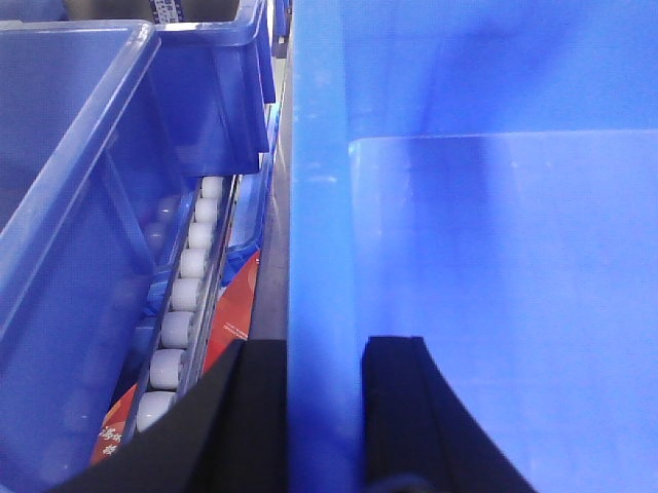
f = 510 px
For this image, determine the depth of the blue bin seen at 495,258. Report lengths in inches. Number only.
11.3
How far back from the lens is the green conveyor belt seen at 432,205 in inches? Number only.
Green conveyor belt not visible
